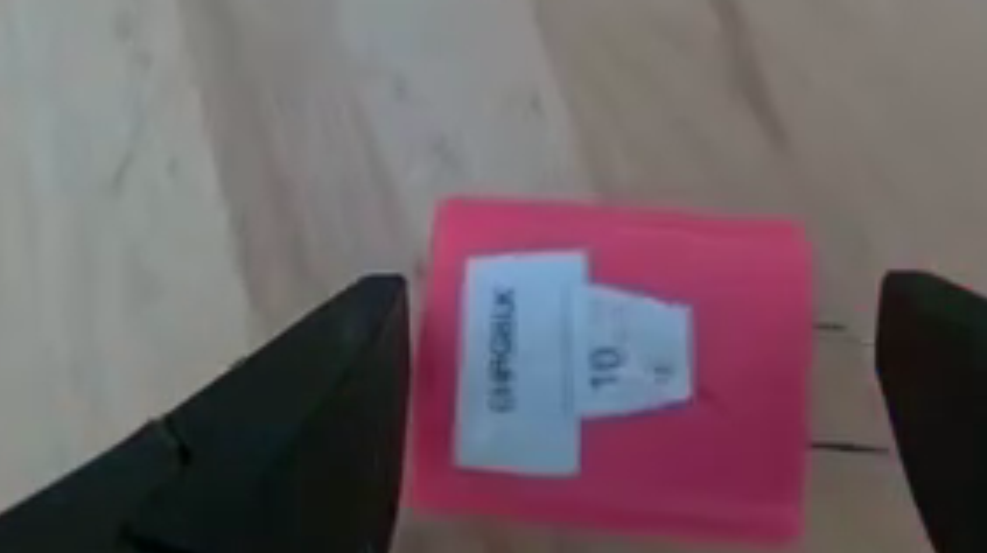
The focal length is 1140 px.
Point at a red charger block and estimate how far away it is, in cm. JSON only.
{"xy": [684, 470], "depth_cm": 10.5}
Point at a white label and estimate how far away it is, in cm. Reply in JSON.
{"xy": [512, 386], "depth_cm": 10.6}
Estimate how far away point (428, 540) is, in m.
0.14
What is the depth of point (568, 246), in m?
0.11
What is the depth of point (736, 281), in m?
0.11
